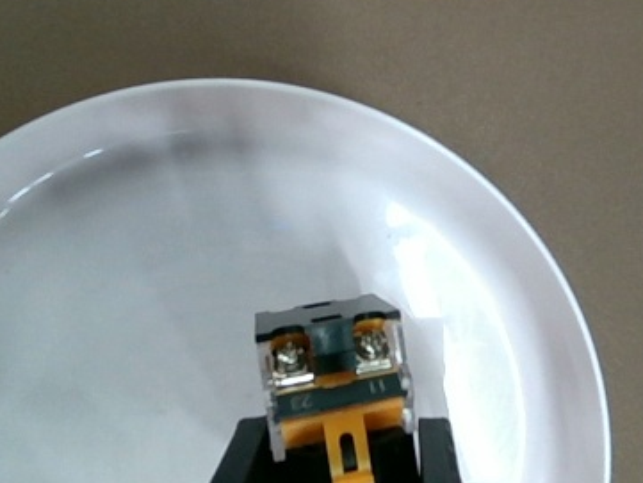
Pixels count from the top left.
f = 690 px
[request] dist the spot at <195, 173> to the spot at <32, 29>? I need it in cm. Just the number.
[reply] 5
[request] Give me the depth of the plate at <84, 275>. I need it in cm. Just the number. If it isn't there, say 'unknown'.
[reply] 17
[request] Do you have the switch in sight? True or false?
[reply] True
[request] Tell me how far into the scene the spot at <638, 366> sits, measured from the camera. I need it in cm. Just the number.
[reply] 18
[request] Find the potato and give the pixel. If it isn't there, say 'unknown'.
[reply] unknown
